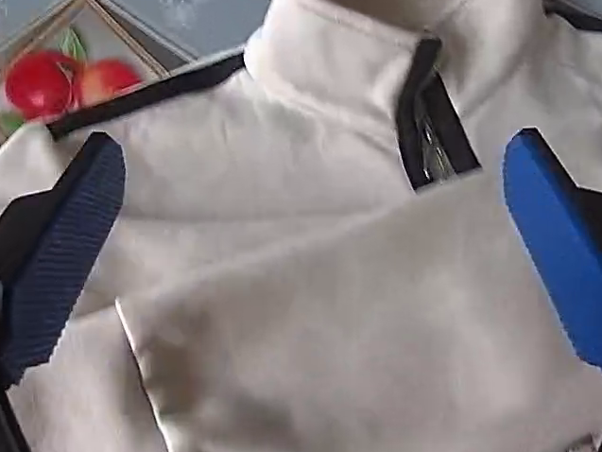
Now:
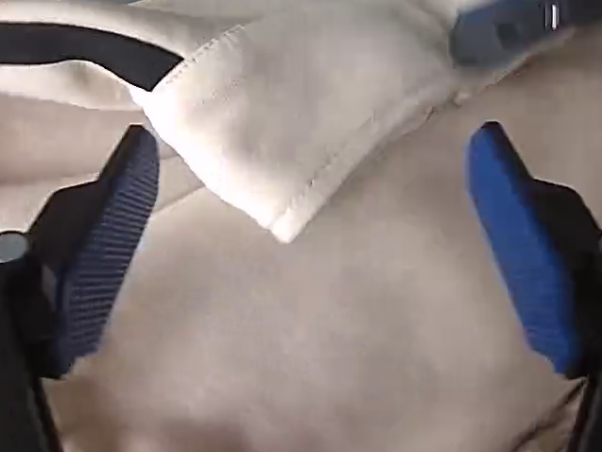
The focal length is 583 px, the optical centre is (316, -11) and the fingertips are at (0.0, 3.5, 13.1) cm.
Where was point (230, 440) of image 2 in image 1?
[278, 414]
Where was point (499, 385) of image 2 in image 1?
[533, 408]
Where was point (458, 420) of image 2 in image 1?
[488, 430]
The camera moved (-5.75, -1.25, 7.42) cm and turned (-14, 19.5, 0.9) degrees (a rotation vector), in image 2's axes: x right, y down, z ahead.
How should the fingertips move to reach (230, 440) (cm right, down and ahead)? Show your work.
Match in image 1: (278, 414)
Lens distortion: large, but it has little effect on this depth
With the camera's turn undone = (278, 414) rotated by (14, -19.5, -0.9) degrees = (91, 249)
Shift in y = 249 - 440 = -191 px
Pixels from centre = 249 - (-11) = 260 px
Depth = (focal length * move down - pixels from centre * move ahead) / shift = (583 * (-1.25) - 260 * 7.42) / (-191) = (-728.75 - 1929.2) / (-191) = -2657.95 / (-191) = 13.9 cm
Right of the camera: about -2.7 cm
Down from the camera: about 14.0 cm
Offset = (right, down, depth) - fingertips = (-2.7, 14.0, 13.9) - (0.0, 3.5, 13.1) = (-2.7, 10.5, 0.8) cm
Between the fingers? no
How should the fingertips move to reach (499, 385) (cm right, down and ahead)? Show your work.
Match in image 1: (533, 408)
Lens distortion: too large to triangulate
Estimated depth: about 17.5 cm
Right of the camera: about 6.9 cm
Down from the camera: about 15.0 cm
Offset = (right, down, depth) - fingertips = (6.9, 15.0, 17.5) - (0.0, 3.5, 13.1) = (6.9, 11.5, 4.4) cm
Between the fingers? no
